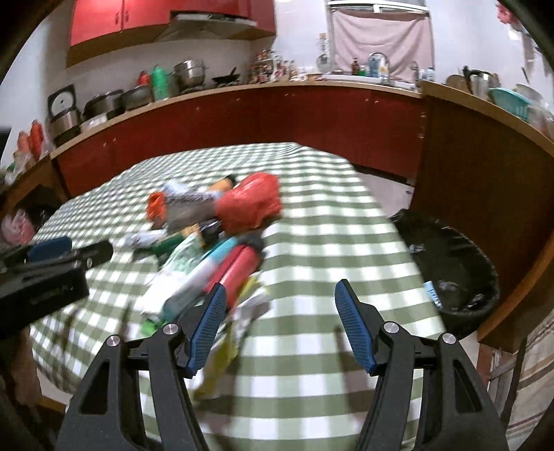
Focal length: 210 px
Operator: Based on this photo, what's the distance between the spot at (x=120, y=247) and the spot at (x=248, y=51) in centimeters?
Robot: 272.1 cm
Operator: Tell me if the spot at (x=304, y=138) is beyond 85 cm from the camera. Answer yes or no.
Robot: yes
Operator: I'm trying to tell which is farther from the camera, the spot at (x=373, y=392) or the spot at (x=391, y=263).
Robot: the spot at (x=391, y=263)
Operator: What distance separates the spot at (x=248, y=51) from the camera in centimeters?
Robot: 182.8 cm
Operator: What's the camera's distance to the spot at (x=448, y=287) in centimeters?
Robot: 29.3 cm
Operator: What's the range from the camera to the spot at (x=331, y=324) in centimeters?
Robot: 13.1 cm
